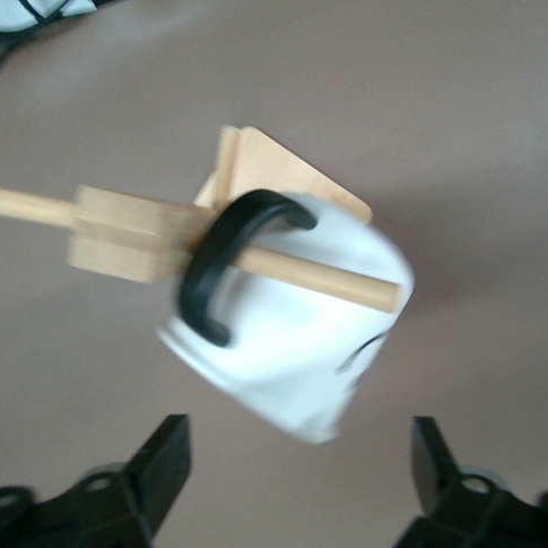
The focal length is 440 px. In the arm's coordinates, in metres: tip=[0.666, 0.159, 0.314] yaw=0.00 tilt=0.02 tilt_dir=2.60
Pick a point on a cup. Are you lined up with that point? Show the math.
Cup: at (291, 343)
Where the gripper would land: (307, 411)
Error right in the image ≈ -0.005 m
Error up in the image ≈ 0.035 m
Image right, in the arm's axes = (cos(yaw), sin(yaw)) = (cos(0.00), sin(0.00)) = (1.000, 0.000)
Image up, in the arm's axes = (-sin(yaw), cos(yaw)) = (0.000, 1.000)
Move = error right * image right + error up * image up = -0.005 * (1.000, 0.000) + 0.035 * (0.000, 1.000) = (-0.005, 0.035) m
Goal = tip + move = (0.666, 0.159) + (-0.005, 0.035) = (0.661, 0.194) m
Distance to move = sqrt((-0.005)^2 + 0.035^2) = 0.035 m
Lined up (within 0.02 m)? 0.035 >= 0.02, so no
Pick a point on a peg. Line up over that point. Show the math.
Peg: at (315, 273)
Where the gripper would land: (307, 411)
Error right in the image ≈ 0.007 m
Error up in the image ≈ 0.066 m
Image right, in the arm's axes = (cos(yaw), sin(yaw)) = (cos(0.00), sin(0.00)) = (1.000, 0.000)
Image up, in the arm's axes = (-sin(yaw), cos(yaw)) = (0.000, 1.000)
Move = error right * image right + error up * image up = 0.007 * (1.000, 0.000) + 0.066 * (0.000, 1.000) = (0.007, 0.066) m
Goal = tip + move = (0.666, 0.159) + (0.007, 0.066) = (0.673, 0.225) m
Distance to move = sqrt(0.007^2 + 0.066^2) = 0.066 m
Lined up before the move (within 0.02 m)? 0.066 >= 0.02, so no
